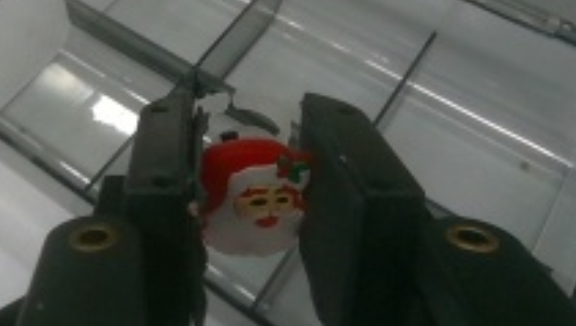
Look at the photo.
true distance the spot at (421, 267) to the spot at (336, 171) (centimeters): 1.6
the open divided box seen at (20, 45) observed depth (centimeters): 19.7
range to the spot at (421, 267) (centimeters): 7.4
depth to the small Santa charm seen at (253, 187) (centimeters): 8.9
